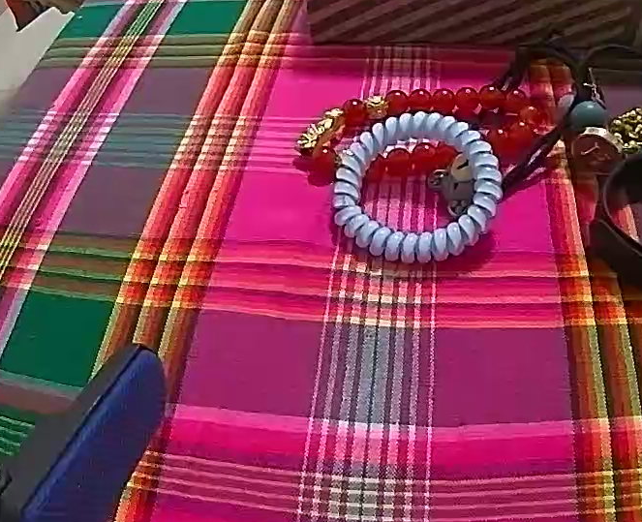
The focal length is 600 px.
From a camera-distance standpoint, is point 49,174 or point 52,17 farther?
point 52,17

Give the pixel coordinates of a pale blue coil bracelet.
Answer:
(418, 188)

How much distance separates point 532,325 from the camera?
170 mm

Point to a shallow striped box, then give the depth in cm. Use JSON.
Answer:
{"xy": [579, 24], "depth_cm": 23.3}

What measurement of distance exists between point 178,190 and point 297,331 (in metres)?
0.076

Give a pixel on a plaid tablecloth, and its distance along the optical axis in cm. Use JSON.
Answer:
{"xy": [385, 414], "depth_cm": 15.9}

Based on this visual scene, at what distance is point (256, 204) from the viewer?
20.9 centimetres

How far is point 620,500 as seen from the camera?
0.442 ft

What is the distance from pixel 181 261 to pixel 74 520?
125 millimetres

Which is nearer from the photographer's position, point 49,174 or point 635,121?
point 635,121

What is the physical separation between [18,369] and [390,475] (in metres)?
0.122

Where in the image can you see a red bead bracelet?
(442, 107)

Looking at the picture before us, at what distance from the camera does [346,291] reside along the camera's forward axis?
18.5 centimetres

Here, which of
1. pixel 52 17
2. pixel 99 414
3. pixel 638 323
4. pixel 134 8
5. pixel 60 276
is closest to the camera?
pixel 99 414

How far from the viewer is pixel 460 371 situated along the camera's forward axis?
0.165m

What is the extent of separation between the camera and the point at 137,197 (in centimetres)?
21.7

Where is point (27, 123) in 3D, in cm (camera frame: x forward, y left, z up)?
(25.2, 14.1, 5.9)

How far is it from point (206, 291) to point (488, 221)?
0.096 m

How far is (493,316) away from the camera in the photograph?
0.174 m

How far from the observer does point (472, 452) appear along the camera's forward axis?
150 mm

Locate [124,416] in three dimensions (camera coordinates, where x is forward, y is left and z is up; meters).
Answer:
(0.101, 0.036, -0.028)
